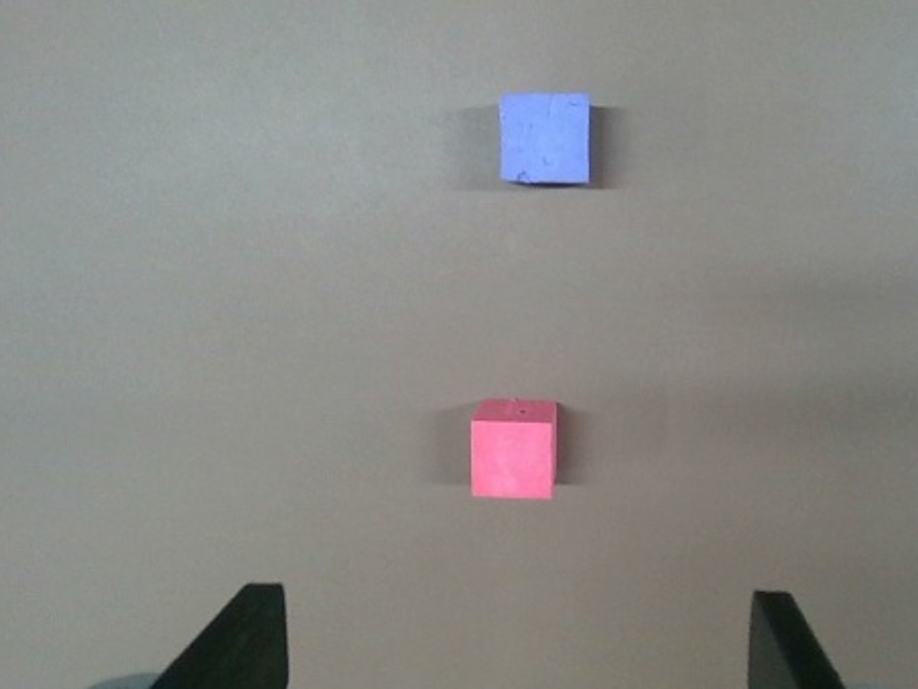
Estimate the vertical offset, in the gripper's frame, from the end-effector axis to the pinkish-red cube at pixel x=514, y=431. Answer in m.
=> Down 0.042 m.
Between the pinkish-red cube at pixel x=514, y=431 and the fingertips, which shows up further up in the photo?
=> The pinkish-red cube at pixel x=514, y=431.
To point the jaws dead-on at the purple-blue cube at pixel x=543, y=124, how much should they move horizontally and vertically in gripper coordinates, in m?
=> Left 0.008 m, up 0.173 m.
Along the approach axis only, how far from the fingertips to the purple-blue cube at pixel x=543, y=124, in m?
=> 0.385 m.
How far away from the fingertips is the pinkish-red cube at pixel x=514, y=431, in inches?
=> 16.1 in.
